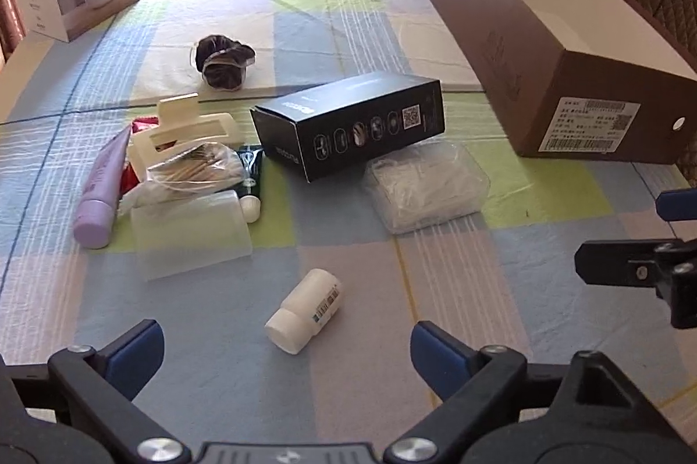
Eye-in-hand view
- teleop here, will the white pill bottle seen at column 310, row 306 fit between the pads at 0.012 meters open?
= No
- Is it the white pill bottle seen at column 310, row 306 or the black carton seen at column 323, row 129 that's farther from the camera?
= black carton
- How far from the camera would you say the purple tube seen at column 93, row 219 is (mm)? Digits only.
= 270
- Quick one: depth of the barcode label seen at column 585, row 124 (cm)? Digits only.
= 30.8
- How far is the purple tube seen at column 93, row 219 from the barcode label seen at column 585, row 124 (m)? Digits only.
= 0.401
